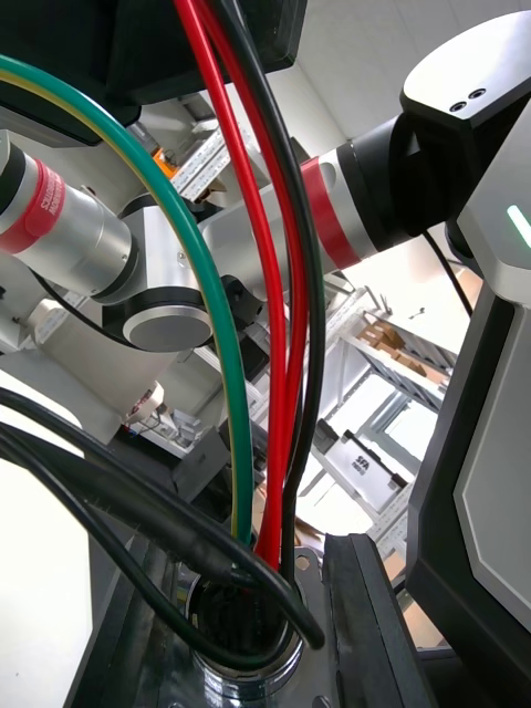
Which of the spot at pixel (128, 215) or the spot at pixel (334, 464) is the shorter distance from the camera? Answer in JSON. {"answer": "spot at pixel (128, 215)"}
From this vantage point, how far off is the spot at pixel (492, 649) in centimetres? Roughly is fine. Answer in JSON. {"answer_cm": 14}
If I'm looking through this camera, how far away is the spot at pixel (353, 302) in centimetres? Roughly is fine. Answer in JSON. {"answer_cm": 335}
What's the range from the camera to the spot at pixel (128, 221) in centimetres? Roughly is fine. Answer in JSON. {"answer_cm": 35}
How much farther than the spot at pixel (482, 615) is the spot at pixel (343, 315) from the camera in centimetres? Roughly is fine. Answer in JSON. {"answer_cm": 322}
